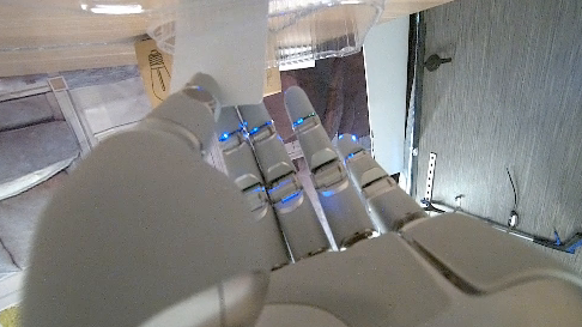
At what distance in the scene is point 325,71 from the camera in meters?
0.822

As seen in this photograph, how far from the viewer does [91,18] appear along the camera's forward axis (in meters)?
0.250

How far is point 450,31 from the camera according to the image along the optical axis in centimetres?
159.8

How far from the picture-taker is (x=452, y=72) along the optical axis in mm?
1637

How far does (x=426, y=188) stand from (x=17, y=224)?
6.859ft

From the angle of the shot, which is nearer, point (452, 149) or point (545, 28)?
point (545, 28)

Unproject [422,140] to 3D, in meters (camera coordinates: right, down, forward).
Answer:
(0.905, -0.138, 1.910)

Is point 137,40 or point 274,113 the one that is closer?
point 137,40

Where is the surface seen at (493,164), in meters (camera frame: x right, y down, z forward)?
(1.111, 0.012, 1.521)

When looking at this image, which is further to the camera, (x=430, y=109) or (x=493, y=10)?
(x=430, y=109)

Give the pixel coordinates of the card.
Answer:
[218, 31]

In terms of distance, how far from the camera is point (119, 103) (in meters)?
0.600

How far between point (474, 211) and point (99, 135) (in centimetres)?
191.0

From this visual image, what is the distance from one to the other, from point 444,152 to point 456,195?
26.4 centimetres

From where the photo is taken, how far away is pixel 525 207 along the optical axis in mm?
1422

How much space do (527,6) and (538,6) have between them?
1.54 inches

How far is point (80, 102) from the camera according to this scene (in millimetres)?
567

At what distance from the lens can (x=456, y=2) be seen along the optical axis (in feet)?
5.035
